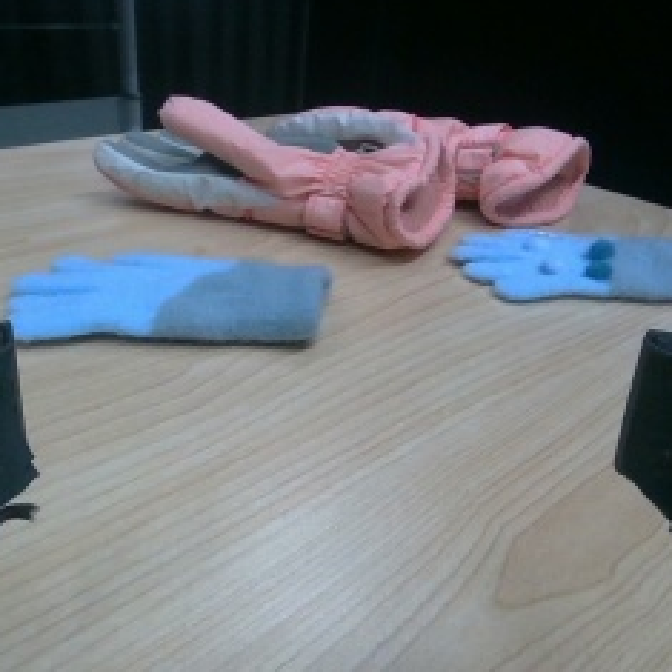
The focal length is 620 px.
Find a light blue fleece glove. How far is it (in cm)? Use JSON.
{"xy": [539, 264], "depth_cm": 31.6}
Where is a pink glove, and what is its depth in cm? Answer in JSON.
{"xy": [370, 195], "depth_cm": 30.9}
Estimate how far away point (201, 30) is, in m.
1.749
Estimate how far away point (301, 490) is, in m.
0.183
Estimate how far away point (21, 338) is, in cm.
24.4
